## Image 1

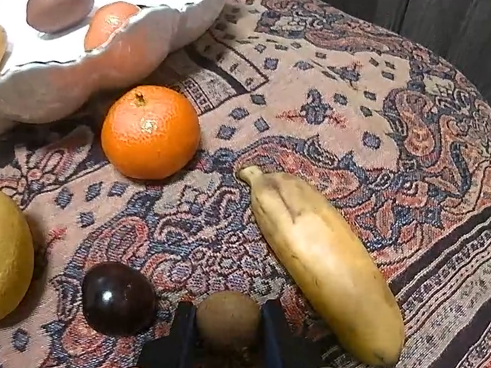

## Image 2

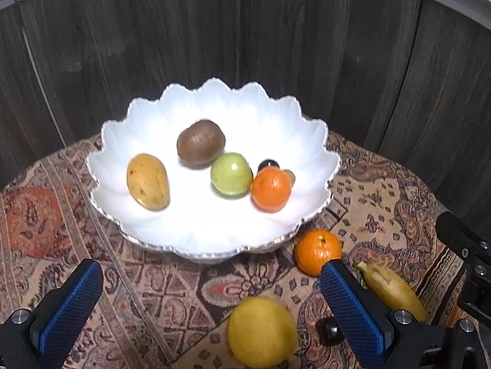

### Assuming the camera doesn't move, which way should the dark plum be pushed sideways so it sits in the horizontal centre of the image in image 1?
Right

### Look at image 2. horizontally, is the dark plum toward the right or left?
Right

